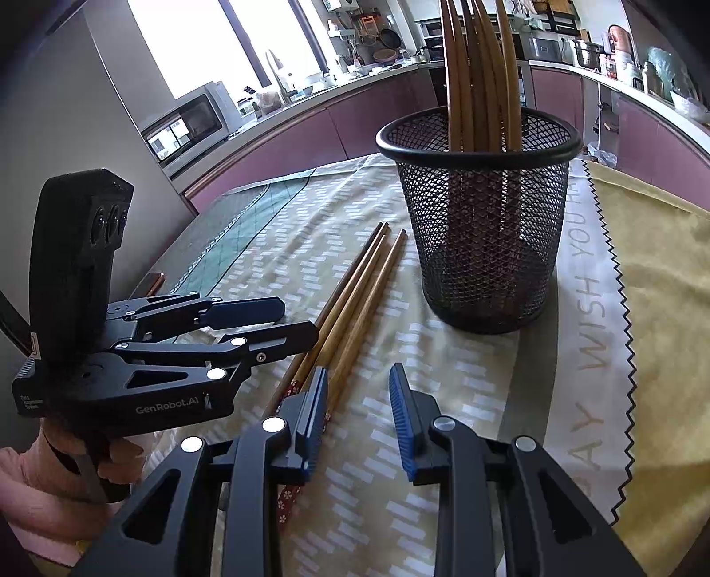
<question>Find the real distance, not the image one, between the spot at pixel (440, 326) and the spot at pixel (557, 381).
A) 0.072 meters B) 0.153 meters</question>
<answer>A)</answer>
<question>Find the depth of the spot at pixel (139, 316).
A) 0.078 meters B) 0.352 meters C) 0.213 meters D) 0.129 meters</question>
<answer>D)</answer>
<question>Say the depth of the spot at pixel (207, 249).
A) 0.332 meters B) 0.169 meters</question>
<answer>A)</answer>
<question>How far does the spot at pixel (286, 185) lie from the point of view of this shot?
A) 0.365 meters B) 0.801 meters C) 0.167 meters</question>
<answer>A)</answer>
<question>Check whether the spot at pixel (557, 381) lies at a greater depth than the spot at pixel (440, 326).
A) No B) Yes</question>
<answer>A)</answer>
<question>Tell me the distance from the viewpoint to the spot at pixel (195, 99).
A) 0.294 meters B) 0.613 meters</question>
<answer>B)</answer>
<question>Give me the depth of the spot at pixel (523, 107).
A) 0.171 meters B) 0.092 meters</question>
<answer>B)</answer>
<question>Tell me how far it is between the spot at pixel (195, 99) and the spot at pixel (286, 185).
A) 0.280 meters B) 1.243 meters C) 0.460 meters D) 0.756 meters</question>
<answer>D)</answer>
